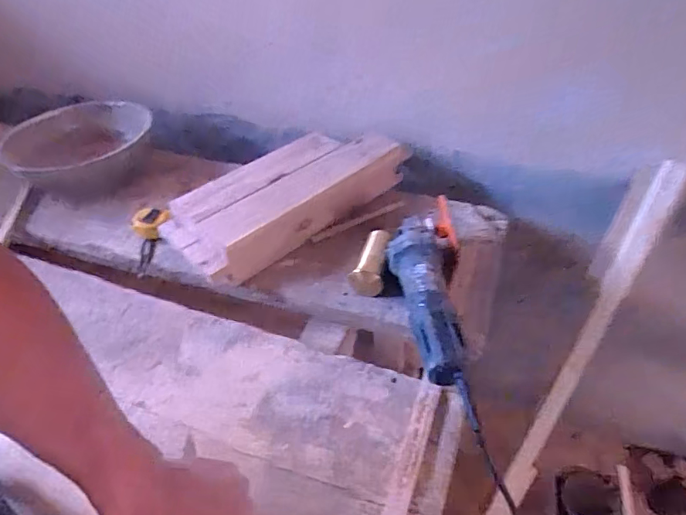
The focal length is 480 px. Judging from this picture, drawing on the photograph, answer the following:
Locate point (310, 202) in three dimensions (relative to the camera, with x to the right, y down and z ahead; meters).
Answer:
(-0.052, -0.089, 0.779)

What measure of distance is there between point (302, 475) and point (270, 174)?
498mm

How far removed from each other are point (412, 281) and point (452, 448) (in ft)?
0.693

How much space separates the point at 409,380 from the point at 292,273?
25.5cm

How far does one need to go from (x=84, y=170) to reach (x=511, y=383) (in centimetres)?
110.0

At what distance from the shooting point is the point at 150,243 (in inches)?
31.83

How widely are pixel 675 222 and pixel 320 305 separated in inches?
23.77

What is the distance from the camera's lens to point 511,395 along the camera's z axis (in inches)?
45.92

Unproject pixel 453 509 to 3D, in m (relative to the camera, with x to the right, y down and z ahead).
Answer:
(0.258, 0.584, 1.134)

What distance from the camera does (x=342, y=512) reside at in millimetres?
481

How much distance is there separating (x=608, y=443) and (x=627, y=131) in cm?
82.7

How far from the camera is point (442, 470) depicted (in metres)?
0.500

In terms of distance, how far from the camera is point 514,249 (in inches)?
37.73

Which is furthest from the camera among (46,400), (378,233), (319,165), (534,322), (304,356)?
(534,322)

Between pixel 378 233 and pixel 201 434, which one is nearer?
pixel 201 434

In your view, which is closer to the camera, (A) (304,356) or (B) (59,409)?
(B) (59,409)

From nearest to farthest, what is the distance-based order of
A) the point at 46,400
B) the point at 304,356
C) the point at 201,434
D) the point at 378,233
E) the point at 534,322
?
1. the point at 46,400
2. the point at 201,434
3. the point at 304,356
4. the point at 378,233
5. the point at 534,322

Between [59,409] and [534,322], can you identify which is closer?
[59,409]

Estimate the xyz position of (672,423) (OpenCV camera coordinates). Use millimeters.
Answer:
(793, 399, 1166)

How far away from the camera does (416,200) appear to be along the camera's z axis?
34.21 inches

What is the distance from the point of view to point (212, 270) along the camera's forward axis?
0.690 m

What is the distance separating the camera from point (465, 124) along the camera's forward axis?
0.884 m

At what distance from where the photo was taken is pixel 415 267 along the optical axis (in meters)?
0.651
